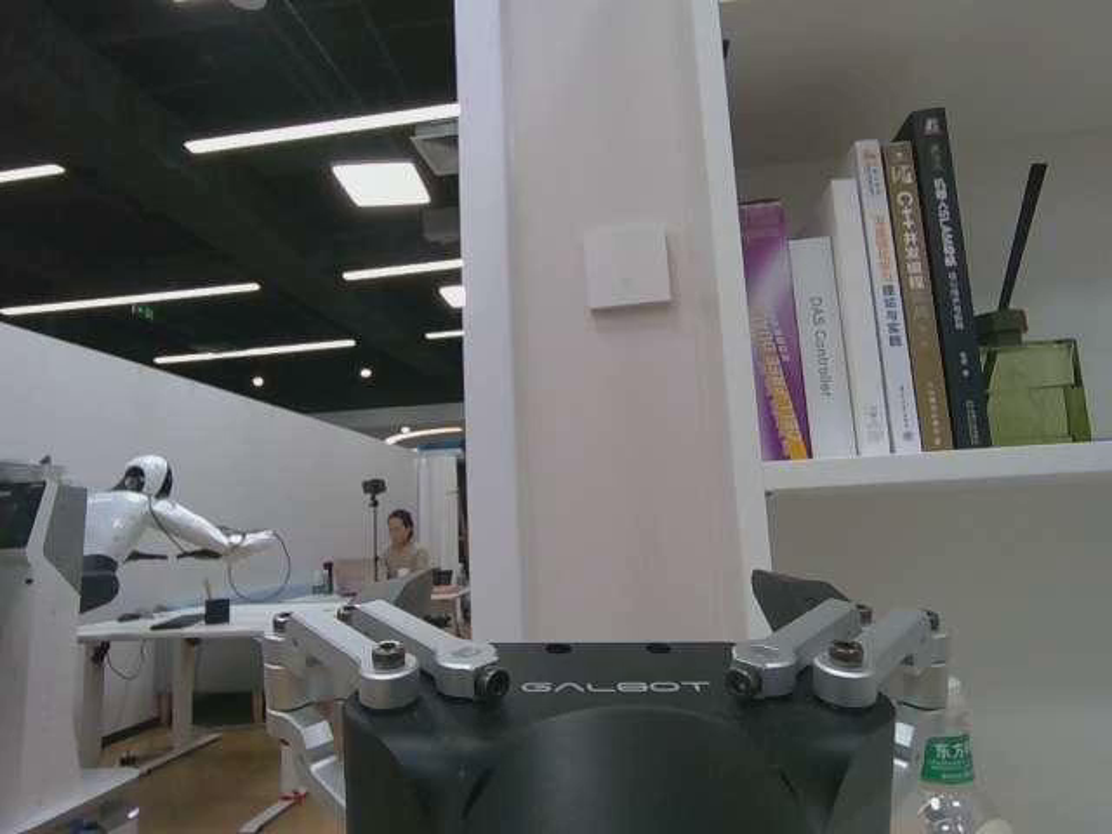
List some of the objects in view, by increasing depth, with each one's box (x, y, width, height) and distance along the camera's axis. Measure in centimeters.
brown book: [883, 142, 71, 310]; 48.3 cm
purple book: [740, 200, 70, 260]; 48.7 cm
white book: [815, 179, 76, 278]; 49.5 cm
black book: [897, 108, 95, 340]; 49.5 cm
white book: [848, 139, 75, 314]; 49.8 cm
white book: [789, 236, 68, 223]; 50.0 cm
green glass diffuser bottle: [976, 163, 115, 284]; 51.4 cm
white wall switch: [584, 222, 87, 87]; 70.9 cm
white humanoid robot: [80, 455, 196, 158]; 246.6 cm
white desk: [78, 599, 261, 232]; 289.2 cm

